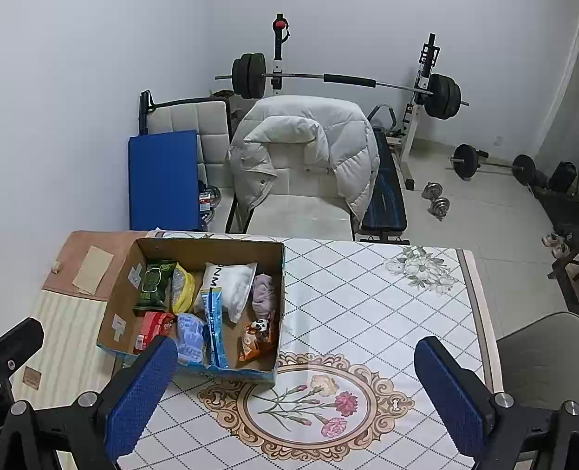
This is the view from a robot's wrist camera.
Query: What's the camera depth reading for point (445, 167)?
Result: 2.111 m
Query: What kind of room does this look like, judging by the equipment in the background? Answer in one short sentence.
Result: It looks like a room used as a home gym, with barbells and a weight bench.
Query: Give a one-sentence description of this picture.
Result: Two dark gripper fingers reach over a table with a patterned cover and an open box of colourful packages, with chairs, a jacket and weightlifting gear behind it.
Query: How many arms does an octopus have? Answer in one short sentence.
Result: An octopus has eight arms.
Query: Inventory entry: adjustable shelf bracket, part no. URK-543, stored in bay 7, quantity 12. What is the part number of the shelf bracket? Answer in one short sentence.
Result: The part number is URK-543.
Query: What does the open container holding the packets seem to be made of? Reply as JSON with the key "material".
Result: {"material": "cardboard"}
